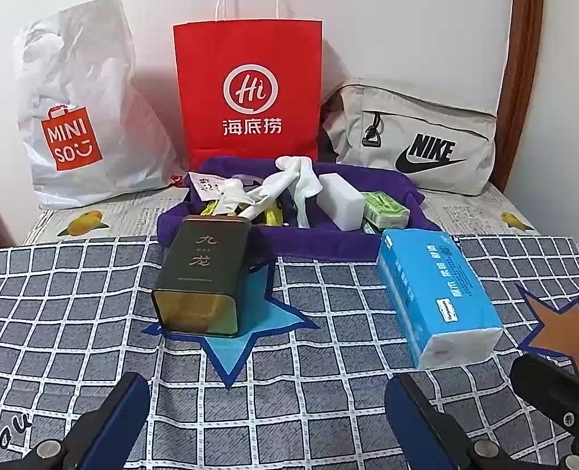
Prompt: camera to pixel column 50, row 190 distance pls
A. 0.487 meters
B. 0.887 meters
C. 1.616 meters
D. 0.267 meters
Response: A

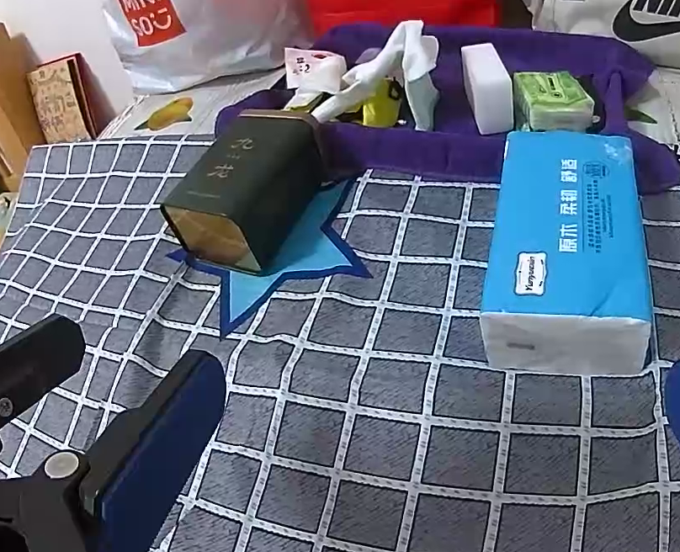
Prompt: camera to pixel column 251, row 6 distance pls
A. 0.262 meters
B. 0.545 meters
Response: B

